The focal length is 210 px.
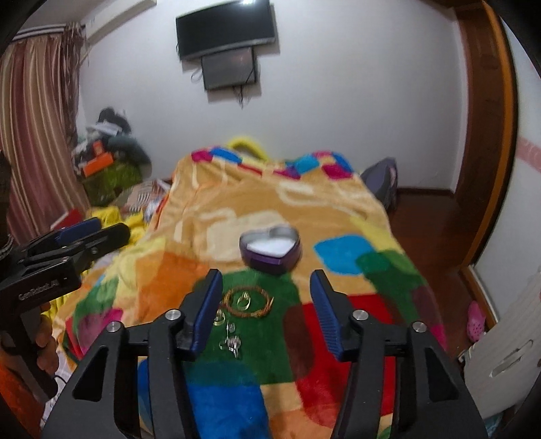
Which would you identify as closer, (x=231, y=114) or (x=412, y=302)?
(x=412, y=302)

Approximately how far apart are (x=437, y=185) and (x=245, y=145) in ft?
6.156

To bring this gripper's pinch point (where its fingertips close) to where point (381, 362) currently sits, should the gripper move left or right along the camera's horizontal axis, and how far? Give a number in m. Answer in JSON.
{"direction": "right", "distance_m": 0.039}

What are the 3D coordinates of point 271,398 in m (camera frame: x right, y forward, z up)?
(0.008, 0.153, -0.175)

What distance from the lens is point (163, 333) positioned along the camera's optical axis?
0.210 feet

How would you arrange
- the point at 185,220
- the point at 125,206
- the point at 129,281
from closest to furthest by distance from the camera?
the point at 129,281
the point at 185,220
the point at 125,206

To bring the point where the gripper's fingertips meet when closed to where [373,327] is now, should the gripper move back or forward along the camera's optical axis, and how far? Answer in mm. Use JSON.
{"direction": "back", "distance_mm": 63}

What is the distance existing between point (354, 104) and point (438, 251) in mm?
1208

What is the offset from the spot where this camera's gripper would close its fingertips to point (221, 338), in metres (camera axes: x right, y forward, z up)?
(-0.050, 0.087, -0.099)

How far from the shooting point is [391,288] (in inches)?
9.69

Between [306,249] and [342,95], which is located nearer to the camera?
[306,249]

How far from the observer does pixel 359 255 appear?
31.4 centimetres

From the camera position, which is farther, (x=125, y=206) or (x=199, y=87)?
(x=199, y=87)

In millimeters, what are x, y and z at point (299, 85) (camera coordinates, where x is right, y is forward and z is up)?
(259, 1253, 991)

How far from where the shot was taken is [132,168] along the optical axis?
159.7 centimetres

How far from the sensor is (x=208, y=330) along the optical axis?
0.081m

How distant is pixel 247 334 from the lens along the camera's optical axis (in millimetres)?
220

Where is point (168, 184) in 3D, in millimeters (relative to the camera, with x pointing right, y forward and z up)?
(-545, 1106, 225)

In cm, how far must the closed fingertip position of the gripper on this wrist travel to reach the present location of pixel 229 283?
18.7

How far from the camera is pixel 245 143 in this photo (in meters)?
1.510

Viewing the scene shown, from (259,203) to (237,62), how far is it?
4.150 feet

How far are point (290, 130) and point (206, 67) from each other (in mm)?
806

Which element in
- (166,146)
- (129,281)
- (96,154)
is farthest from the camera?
(166,146)

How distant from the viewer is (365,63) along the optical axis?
41.84 inches

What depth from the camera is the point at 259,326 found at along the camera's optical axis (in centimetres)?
22.9

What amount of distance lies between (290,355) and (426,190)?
2115 millimetres

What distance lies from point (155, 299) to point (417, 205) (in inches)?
77.34
